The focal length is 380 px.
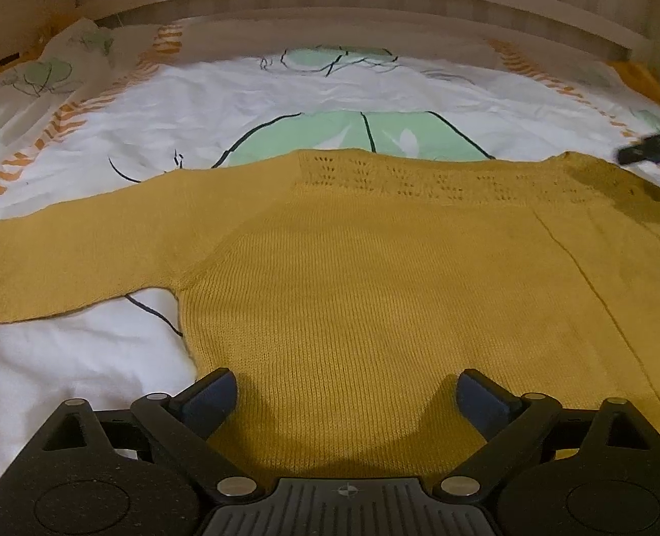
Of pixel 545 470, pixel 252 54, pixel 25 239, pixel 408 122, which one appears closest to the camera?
pixel 545 470

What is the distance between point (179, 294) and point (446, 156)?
233 mm

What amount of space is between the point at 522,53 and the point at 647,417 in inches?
35.30

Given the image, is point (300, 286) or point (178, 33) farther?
point (178, 33)

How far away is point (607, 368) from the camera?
11.9cm

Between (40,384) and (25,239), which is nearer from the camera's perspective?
(40,384)

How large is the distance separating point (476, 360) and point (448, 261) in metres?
0.06

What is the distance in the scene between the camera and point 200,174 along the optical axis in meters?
0.26

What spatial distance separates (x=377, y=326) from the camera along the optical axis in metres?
0.14

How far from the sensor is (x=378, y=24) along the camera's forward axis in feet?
2.48

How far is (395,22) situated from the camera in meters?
0.77

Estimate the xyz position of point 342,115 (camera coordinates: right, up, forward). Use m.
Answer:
(0.010, 0.139, 0.325)

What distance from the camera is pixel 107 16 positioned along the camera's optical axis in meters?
0.77

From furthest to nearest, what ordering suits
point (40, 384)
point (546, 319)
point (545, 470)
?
point (546, 319)
point (40, 384)
point (545, 470)

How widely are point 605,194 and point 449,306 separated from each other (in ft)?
0.65

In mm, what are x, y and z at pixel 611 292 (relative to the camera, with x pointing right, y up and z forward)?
(142, -10, 152)

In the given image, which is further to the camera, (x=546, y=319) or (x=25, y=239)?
(x=25, y=239)

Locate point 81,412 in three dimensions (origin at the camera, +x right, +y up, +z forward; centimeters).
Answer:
(-6.5, -3.6, 7.7)

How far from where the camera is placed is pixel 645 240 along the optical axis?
0.612 ft

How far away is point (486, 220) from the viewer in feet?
0.66

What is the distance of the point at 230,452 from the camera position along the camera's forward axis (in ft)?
0.35

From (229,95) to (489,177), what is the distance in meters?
0.33

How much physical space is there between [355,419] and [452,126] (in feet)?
0.93
